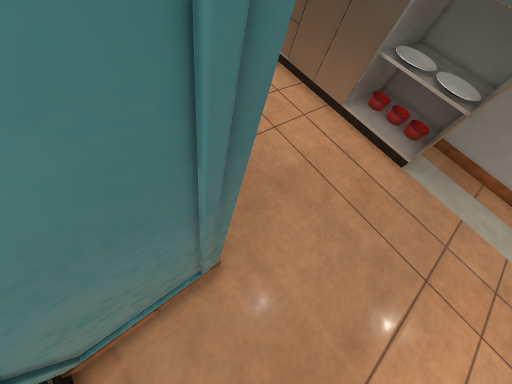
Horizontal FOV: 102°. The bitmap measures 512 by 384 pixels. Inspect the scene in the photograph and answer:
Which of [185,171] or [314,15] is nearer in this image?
[185,171]

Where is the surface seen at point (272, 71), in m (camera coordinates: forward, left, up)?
(0.178, -0.014, 0.103)

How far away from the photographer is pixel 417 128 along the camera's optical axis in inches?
59.59

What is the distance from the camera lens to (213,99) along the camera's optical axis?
0.462ft

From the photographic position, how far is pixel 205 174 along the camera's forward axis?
21.1 centimetres

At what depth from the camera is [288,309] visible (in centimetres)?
84.5

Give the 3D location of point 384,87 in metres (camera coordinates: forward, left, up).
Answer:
(1.771, -1.093, 0.889)

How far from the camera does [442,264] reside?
44.16 inches

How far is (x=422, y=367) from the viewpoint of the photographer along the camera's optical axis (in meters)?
0.84

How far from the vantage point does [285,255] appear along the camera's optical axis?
3.140 feet

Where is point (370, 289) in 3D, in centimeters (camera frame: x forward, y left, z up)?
(96.3, -52.9, -45.1)

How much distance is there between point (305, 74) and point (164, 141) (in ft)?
5.80

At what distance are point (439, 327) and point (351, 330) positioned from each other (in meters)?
0.45

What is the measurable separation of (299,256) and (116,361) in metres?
0.75

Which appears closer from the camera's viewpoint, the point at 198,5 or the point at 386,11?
the point at 198,5

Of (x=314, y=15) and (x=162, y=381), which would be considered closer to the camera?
(x=162, y=381)

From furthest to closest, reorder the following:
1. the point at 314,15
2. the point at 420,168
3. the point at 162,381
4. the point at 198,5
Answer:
the point at 420,168 → the point at 314,15 → the point at 162,381 → the point at 198,5

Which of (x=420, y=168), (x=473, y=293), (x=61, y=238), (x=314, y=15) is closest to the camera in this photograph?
(x=61, y=238)

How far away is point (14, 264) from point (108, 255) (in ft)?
0.27

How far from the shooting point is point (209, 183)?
9.05 inches

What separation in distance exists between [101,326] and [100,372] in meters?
0.36

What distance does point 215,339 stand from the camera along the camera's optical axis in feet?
2.44

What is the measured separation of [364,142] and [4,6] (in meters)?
1.72
